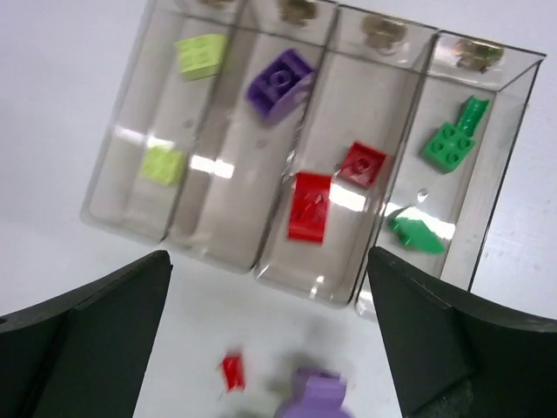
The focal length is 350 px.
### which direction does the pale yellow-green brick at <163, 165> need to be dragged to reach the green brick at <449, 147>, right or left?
Right.

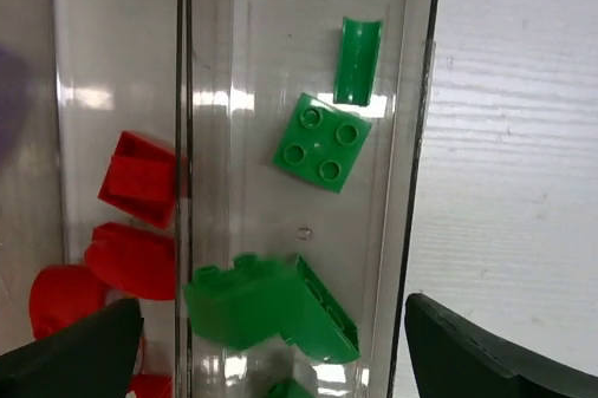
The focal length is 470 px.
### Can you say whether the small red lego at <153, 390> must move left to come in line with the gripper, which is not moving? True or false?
False.

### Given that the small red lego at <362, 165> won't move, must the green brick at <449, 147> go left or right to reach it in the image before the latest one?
Left.

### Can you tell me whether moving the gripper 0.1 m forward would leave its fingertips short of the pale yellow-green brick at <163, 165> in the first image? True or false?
True.

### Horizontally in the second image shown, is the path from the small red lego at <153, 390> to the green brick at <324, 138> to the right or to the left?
Right.

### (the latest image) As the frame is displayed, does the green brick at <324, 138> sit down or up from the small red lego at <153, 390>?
Up.

